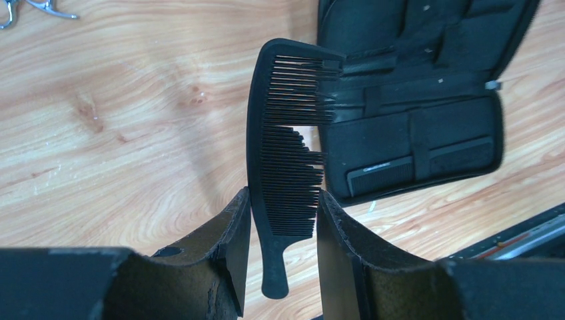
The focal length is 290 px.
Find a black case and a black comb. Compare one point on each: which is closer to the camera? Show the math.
Black case: pixel (412, 138), depth ≈ 30.9 cm
Black comb: pixel (297, 65), depth ≈ 10.1 cm
Comparison: 10.1 < 30.9
Closer to the camera: black comb
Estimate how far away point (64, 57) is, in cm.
23.2
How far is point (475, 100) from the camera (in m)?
0.320
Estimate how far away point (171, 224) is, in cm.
27.6
